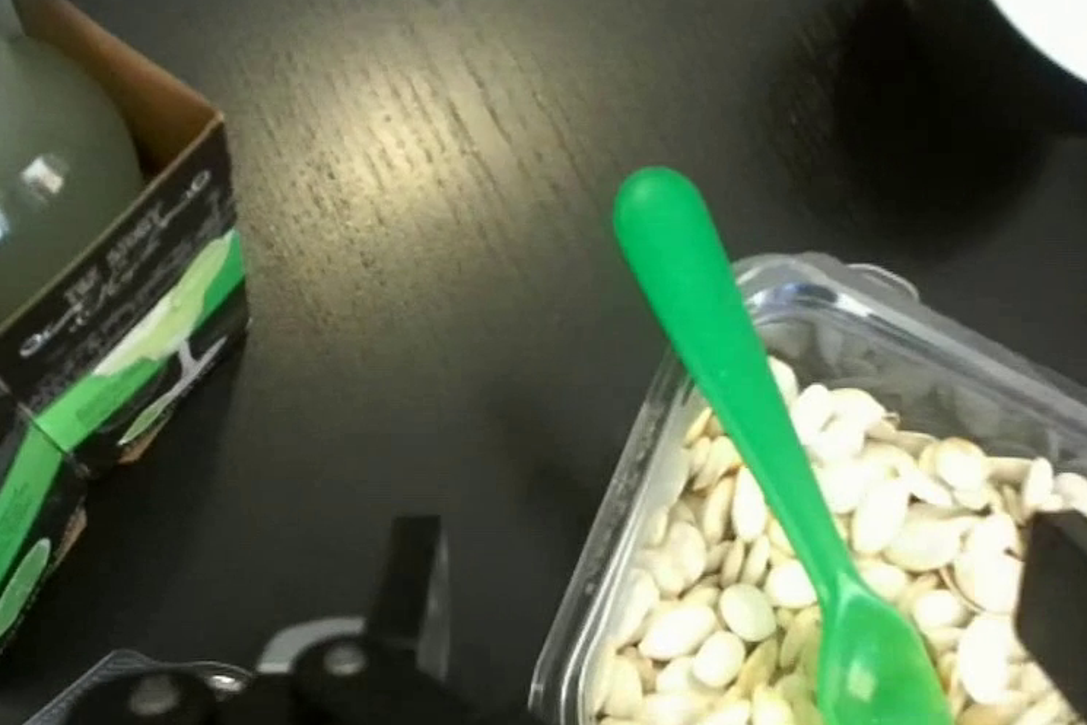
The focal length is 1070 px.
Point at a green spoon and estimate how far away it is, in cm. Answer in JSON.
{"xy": [877, 686], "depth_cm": 24.6}
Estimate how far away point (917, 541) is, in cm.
26.7
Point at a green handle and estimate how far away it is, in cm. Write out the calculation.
Pixel: (670, 248)
Edge pixels: (640, 170), (798, 554)
Apparent span = √((798 − 640)² + (554 − 170)²) = 415 px
True span ≈ 9.1 cm
Depth = focal length × true span ÷ apparent span = 1070 × 9.1 ÷ 415 = 23.5 cm
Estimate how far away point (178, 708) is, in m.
0.10
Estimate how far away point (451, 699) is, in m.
0.11
